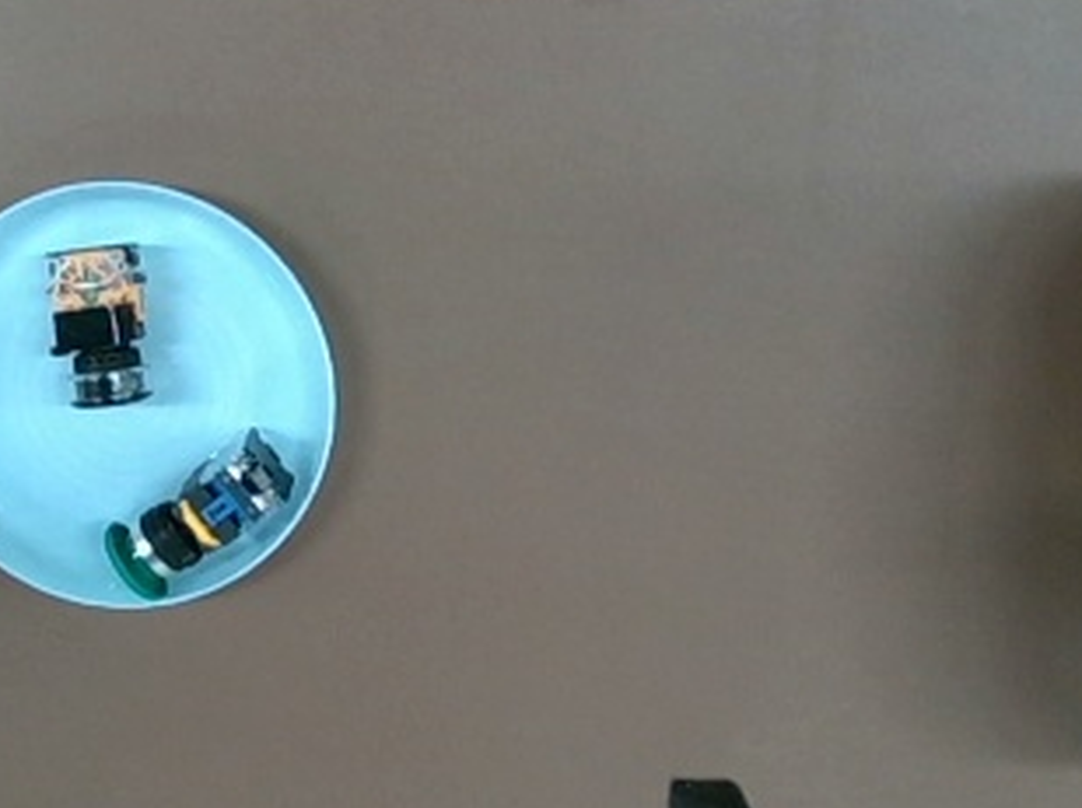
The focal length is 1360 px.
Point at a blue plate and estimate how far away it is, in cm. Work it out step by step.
Position in the image: (36, 473)
Edge pixels: (120, 183), (120, 606)
Apparent size = 606 - 183 = 423 px
Actual size ≈ 18.2 cm
Depth = focal length * actual size / apparent size = 1360 * 18.2 / 423 = 58.5 cm
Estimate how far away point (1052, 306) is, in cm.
56.5
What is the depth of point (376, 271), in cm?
58.1
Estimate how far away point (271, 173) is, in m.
0.579
